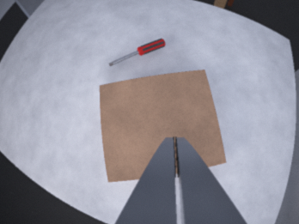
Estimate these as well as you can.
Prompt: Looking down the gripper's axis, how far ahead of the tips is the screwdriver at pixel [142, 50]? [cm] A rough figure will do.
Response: 26 cm.

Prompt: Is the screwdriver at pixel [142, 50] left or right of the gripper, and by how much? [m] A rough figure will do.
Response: It comes to 0.06 m left.

